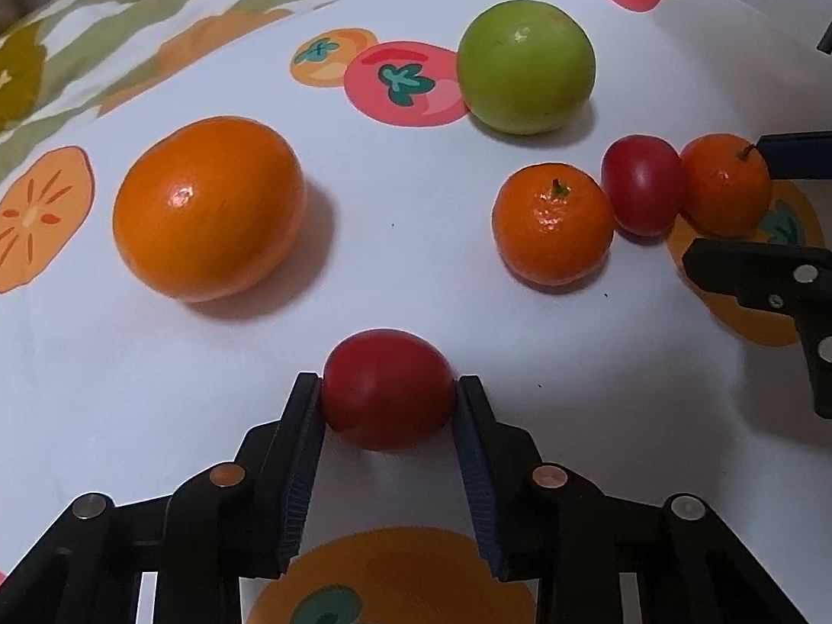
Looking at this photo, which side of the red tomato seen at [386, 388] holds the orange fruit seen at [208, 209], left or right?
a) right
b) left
b

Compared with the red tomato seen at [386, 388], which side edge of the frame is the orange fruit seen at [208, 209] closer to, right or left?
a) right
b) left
b

